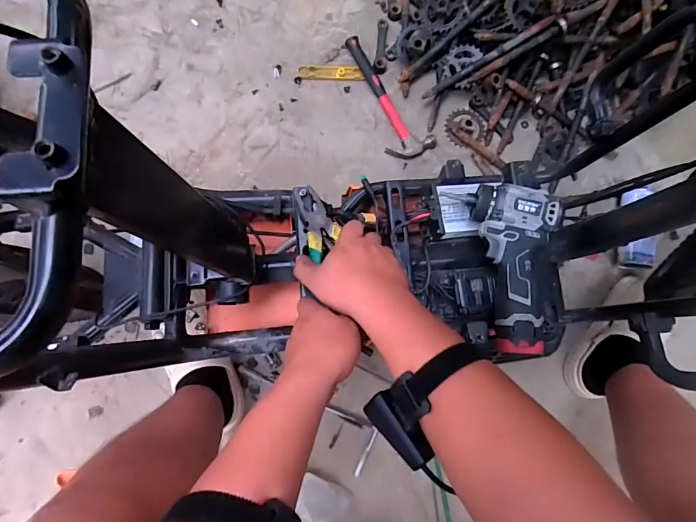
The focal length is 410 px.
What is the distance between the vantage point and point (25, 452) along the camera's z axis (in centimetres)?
74.2

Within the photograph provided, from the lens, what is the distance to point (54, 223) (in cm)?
18.3

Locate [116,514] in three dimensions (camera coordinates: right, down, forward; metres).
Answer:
(-0.158, 0.173, 0.278)

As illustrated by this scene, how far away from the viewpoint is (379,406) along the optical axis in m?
0.369

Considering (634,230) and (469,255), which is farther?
(469,255)

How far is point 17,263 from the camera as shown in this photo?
48.4 centimetres

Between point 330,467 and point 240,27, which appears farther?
point 240,27

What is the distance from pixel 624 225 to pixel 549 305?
133 millimetres

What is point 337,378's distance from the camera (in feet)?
1.158

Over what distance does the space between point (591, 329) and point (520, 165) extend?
468mm

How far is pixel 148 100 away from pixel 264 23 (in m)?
0.302

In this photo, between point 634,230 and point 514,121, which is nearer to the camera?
point 634,230

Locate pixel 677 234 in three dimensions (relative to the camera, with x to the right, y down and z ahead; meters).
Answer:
(0.729, -0.059, 0.902)

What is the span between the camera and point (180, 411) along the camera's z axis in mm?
519

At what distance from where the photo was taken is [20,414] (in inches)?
29.35

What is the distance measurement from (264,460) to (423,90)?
32.40 inches

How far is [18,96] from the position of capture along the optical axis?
826mm

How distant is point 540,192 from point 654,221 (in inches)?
4.83

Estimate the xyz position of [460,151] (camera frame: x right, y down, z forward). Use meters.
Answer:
(0.240, -0.234, 0.874)

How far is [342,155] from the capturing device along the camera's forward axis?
862 mm

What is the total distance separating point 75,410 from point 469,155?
919mm

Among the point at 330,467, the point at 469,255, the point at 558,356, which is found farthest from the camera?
the point at 558,356

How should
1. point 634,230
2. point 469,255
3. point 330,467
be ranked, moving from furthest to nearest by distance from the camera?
1. point 330,467
2. point 469,255
3. point 634,230
